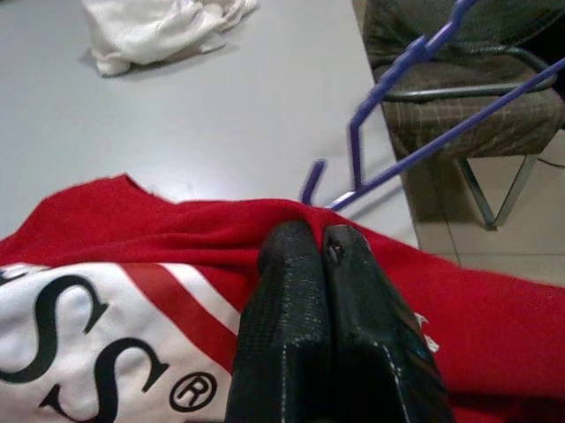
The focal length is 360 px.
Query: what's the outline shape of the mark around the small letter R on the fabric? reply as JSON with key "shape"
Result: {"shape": "circle"}
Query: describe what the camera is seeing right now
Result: A black gripper is over red and white fabric with black lettering on a light table, with a purple hanger, a crumpled white cloth and a chair also in view.
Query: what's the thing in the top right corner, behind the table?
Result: a chair with a patterned seat
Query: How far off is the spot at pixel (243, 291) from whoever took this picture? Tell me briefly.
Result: 112 millimetres, roughly.
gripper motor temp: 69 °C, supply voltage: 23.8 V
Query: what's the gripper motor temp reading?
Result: The gripper motor temperature is 69 °C.
